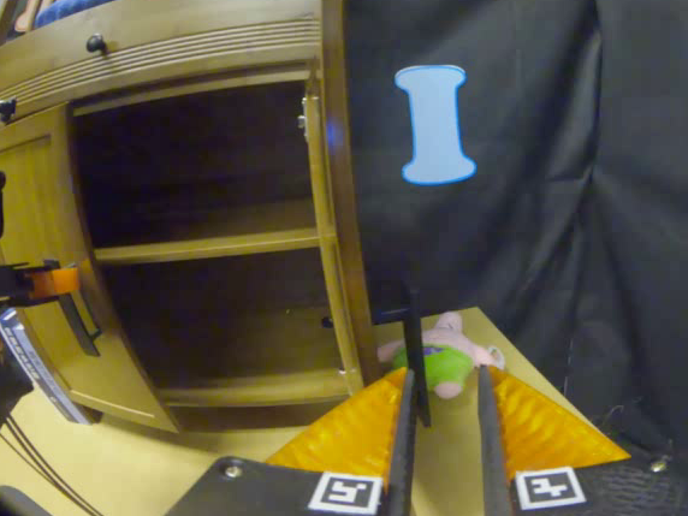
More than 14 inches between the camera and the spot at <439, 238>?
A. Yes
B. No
A. Yes
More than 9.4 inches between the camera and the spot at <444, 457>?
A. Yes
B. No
A. Yes
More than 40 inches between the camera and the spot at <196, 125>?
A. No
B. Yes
A. No
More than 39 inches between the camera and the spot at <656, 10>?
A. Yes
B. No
B. No
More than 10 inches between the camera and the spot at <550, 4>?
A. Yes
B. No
A. Yes
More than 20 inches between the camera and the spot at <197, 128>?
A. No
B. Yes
B. Yes
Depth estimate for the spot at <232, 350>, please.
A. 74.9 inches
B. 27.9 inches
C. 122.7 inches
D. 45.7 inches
B. 27.9 inches
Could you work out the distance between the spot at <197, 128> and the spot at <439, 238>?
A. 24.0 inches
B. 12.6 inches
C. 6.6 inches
A. 24.0 inches
